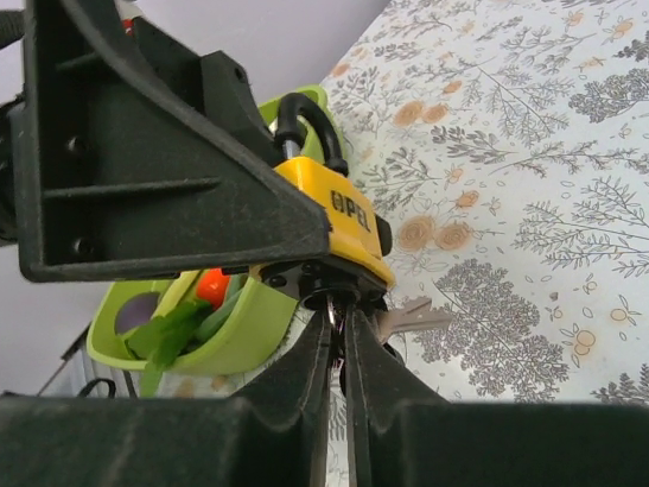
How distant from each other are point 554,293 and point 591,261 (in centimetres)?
3.2

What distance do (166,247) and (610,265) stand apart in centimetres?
28.5

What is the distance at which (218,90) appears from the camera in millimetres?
207

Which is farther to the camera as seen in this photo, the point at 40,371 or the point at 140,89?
the point at 40,371

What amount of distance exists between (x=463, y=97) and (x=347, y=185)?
39.3cm

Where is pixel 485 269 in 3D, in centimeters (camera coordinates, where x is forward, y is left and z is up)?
(35.6, -12.5, -2.0)

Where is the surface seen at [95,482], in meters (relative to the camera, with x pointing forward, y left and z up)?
(0.031, 0.015, -0.016)

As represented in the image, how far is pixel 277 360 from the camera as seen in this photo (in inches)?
3.88

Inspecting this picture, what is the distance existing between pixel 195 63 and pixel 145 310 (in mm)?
363

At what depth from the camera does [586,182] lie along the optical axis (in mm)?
343

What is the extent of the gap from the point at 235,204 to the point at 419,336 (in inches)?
10.41

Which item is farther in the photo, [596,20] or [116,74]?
[596,20]

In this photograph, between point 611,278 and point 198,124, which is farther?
point 611,278

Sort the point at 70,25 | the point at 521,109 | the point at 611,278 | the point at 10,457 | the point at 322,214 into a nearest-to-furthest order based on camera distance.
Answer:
the point at 10,457, the point at 322,214, the point at 70,25, the point at 611,278, the point at 521,109

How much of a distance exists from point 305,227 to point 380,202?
368 millimetres

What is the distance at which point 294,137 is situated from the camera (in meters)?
0.159

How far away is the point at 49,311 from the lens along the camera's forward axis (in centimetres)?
70.6

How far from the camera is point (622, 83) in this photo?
0.374m

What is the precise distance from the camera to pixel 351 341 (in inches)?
4.52

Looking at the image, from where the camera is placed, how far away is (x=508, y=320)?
0.320 m

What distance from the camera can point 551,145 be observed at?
38.4 cm

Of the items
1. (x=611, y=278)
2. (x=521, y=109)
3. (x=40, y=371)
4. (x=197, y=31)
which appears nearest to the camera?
(x=611, y=278)

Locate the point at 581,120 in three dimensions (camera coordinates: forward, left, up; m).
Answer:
(0.378, -0.213, 0.102)
